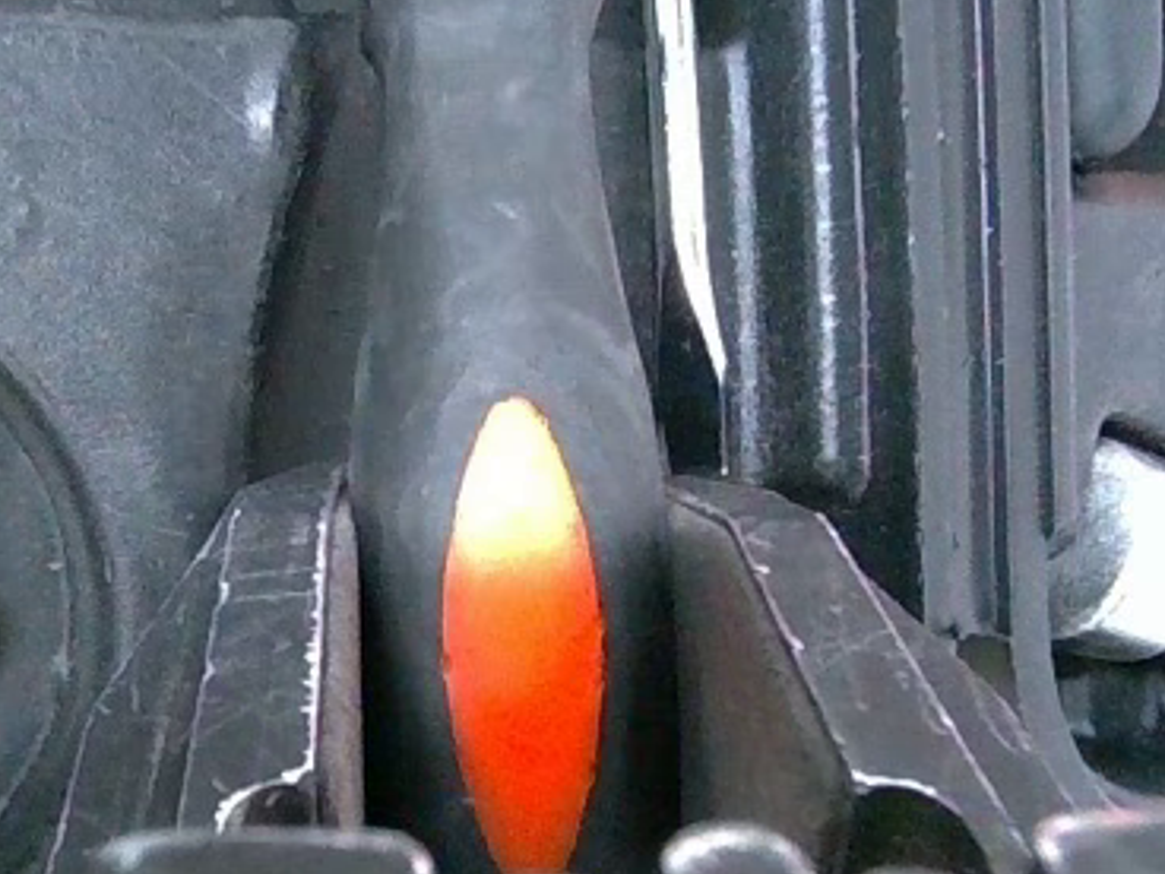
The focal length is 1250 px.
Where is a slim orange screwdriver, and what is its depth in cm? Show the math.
Location: (504, 482)
Edges: (372, 315), (625, 307)
Apparent size = √((625 − 372)² + (315 − 307)²) = 253 px
Real size ≈ 1.7 cm
Depth = focal length × real size ÷ apparent size = 1250 × 1.7 ÷ 253 = 8.4 cm
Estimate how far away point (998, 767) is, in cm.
6.1
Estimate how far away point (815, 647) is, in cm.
6.9
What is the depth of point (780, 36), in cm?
11.8
